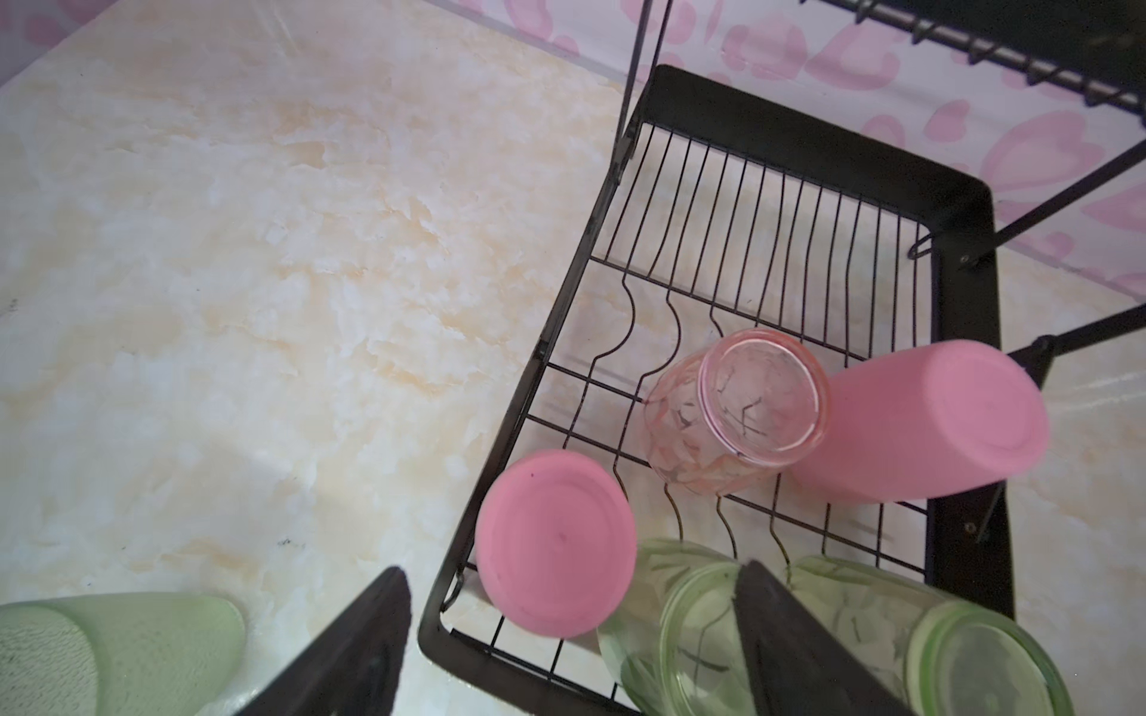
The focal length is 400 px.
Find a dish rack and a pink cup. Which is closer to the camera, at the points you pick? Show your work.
Dish rack: at (967, 211), depth: about 32.4 cm
Pink cup: at (558, 546), depth: about 14.7 cm
Compare the depths: 14.7 < 32.4
Answer: pink cup
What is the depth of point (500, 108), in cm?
38.8
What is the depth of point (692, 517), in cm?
25.8
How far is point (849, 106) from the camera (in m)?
0.381
